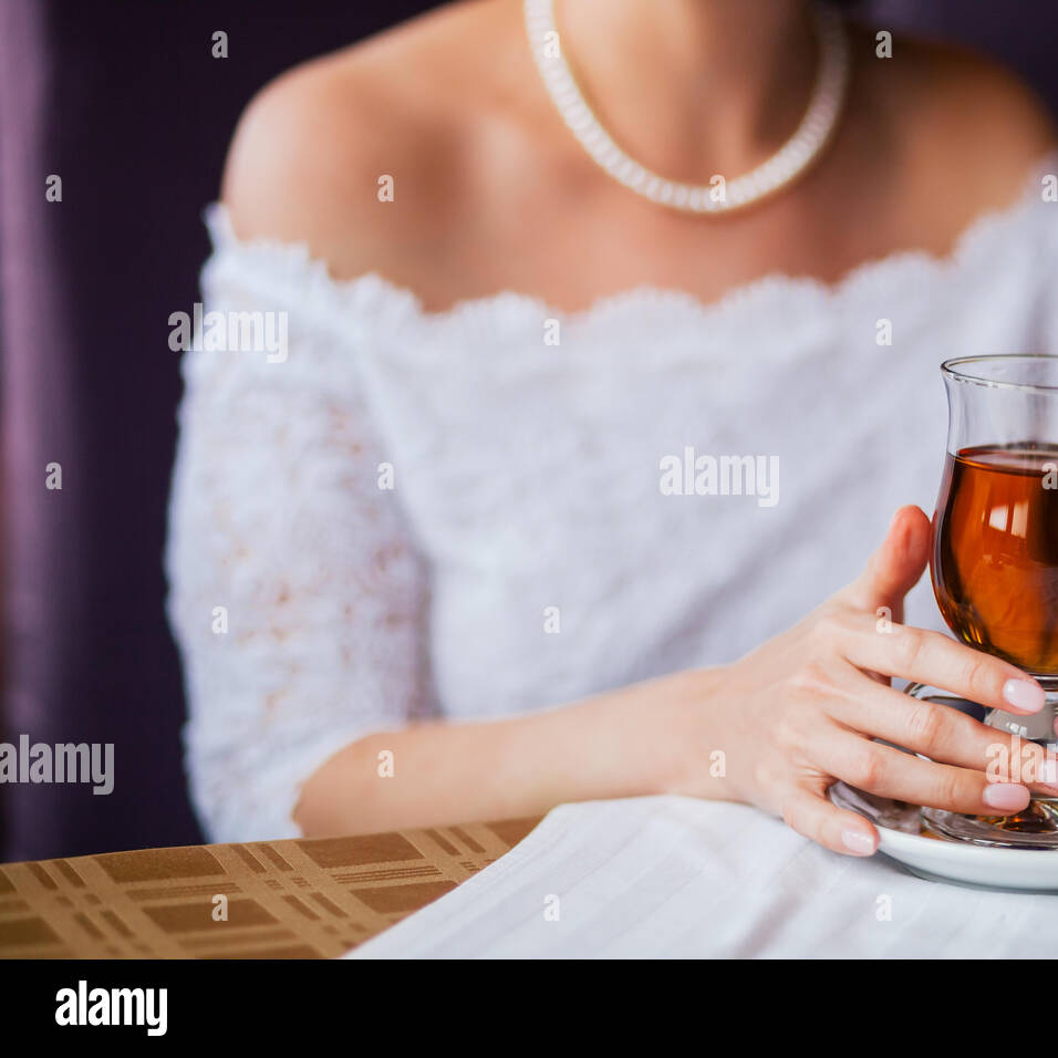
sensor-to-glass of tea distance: 25in
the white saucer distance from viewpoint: 24in
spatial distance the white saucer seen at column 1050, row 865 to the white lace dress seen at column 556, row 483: 18in
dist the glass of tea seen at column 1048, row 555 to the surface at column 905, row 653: 2in
